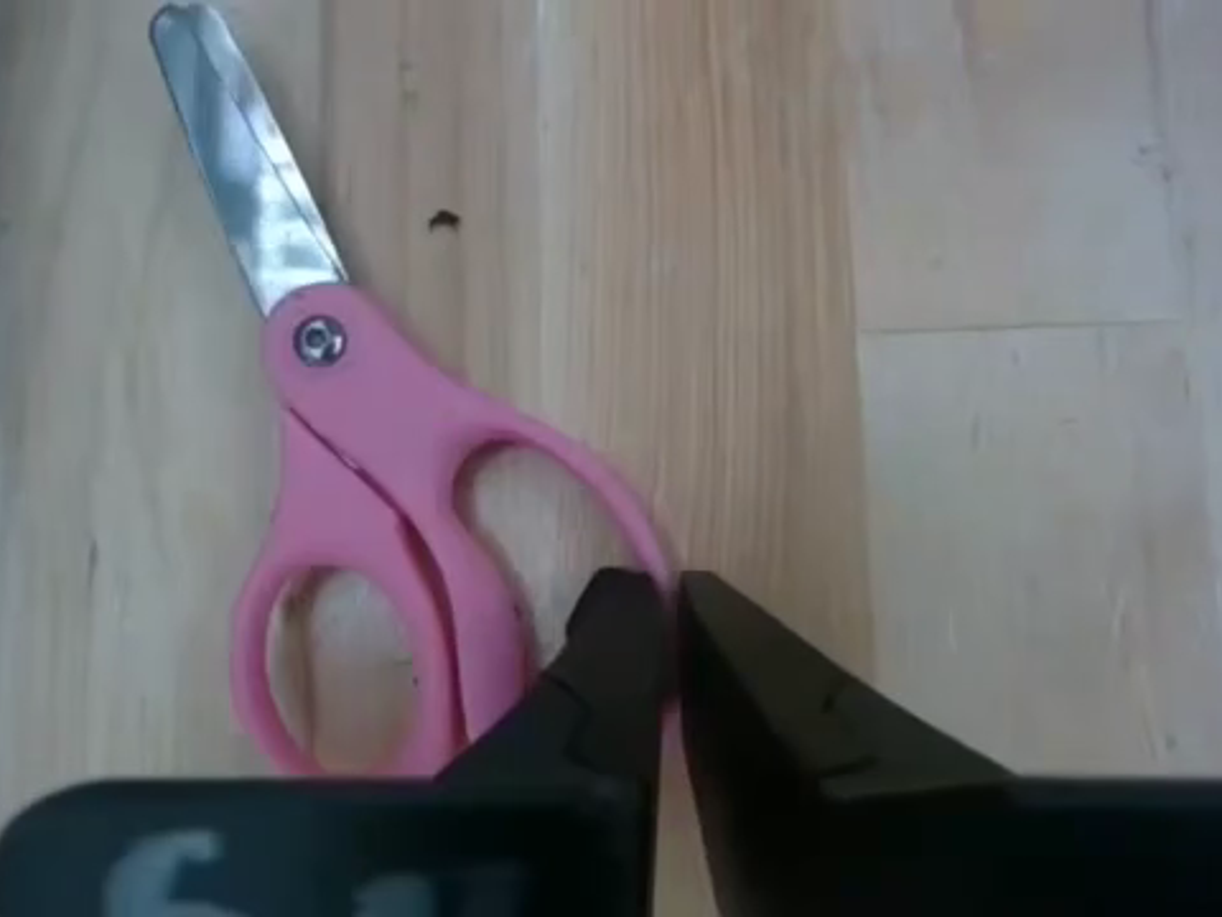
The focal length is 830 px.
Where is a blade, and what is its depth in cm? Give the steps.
Location: (281, 243)
Edge pixels: (198, 169), (280, 132)
Apparent span = √((280 - 198)² + (169 - 132)²) = 90 px
Real span ≈ 1.2 cm
Distance = focal length · real span / apparent span = 830 · 1.2 / 90 = 11.1 cm
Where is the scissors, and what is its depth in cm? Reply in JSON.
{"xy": [383, 424], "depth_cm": 10.3}
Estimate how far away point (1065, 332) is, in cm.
9.9
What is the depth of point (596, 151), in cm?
10.7
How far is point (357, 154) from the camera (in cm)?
10.9
